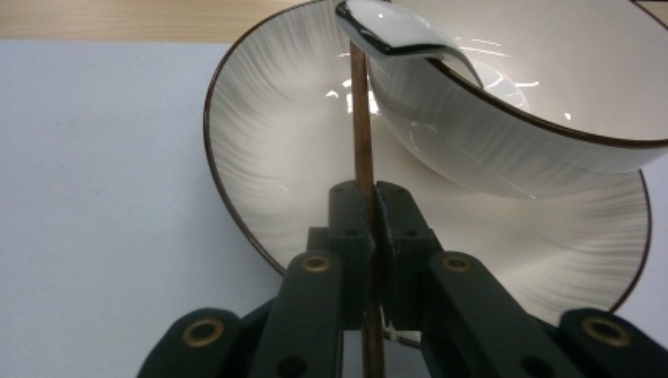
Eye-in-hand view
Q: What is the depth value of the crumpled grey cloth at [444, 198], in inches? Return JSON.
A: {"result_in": null}
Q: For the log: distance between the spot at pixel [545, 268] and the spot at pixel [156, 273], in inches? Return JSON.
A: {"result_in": 5.8}
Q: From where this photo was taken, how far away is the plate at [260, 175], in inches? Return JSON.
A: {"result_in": 5.3}
